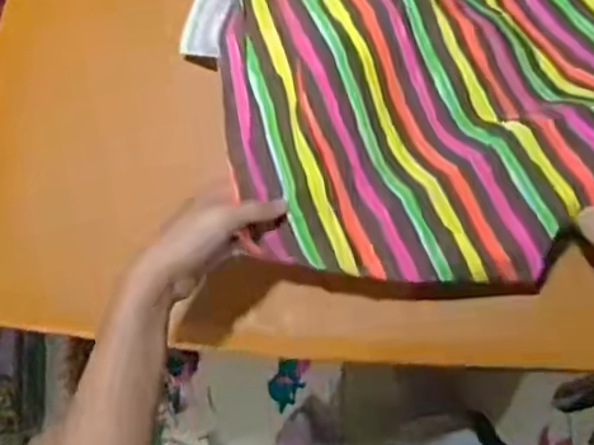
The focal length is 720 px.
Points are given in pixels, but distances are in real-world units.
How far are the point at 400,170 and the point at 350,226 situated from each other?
0.201 ft

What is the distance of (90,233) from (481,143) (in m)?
0.418

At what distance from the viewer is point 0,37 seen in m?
0.721

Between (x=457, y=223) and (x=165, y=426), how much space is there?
0.936 m

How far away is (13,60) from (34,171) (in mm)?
114

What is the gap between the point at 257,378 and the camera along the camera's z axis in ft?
4.458

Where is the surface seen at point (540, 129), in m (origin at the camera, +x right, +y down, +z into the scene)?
(0.203, -0.078, 0.591)

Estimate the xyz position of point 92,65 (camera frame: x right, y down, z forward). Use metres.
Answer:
(-0.218, -0.169, 0.773)

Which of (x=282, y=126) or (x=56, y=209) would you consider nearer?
(x=282, y=126)

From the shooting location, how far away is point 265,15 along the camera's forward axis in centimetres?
61.0

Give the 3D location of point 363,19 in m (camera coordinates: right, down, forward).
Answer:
(0.056, -0.169, 0.587)

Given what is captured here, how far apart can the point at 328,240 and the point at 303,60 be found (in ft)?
0.466

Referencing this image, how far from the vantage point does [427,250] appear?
1.881 feet

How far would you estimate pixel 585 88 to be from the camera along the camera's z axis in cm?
62.2

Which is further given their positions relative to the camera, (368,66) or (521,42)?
(521,42)

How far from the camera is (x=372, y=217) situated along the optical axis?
22.27 inches

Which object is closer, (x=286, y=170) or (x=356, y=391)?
(x=286, y=170)

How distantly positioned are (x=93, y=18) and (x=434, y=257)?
0.450 meters

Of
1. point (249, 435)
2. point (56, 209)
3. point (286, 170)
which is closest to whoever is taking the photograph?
point (286, 170)

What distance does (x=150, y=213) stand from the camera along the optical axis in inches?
31.81

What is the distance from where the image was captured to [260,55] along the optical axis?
597 mm

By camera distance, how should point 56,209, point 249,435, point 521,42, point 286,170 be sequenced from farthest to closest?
point 249,435
point 56,209
point 521,42
point 286,170

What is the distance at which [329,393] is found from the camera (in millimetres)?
1351
